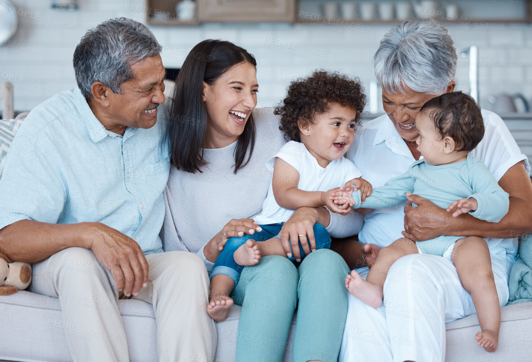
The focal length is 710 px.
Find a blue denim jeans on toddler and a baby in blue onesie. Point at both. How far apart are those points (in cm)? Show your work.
Blue denim jeans on toddler: at (264, 235), depth ≈ 154.2 cm
Baby in blue onesie: at (446, 192), depth ≈ 142.3 cm
Difference across the image ≈ 38.0 cm
Depth difference = 154.2 - 142.3 = 11.9 cm
Distance = sqrt(difference across the image^2 + depth difference^2) = sqrt(38.0^2 + 11.9^2) = 39.8 cm
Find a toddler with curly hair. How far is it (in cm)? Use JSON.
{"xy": [301, 174], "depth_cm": 157.2}
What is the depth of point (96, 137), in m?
1.45
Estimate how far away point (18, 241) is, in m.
1.32
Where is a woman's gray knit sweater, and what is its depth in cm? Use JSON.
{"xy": [229, 193], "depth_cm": 161.4}
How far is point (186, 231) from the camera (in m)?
1.60
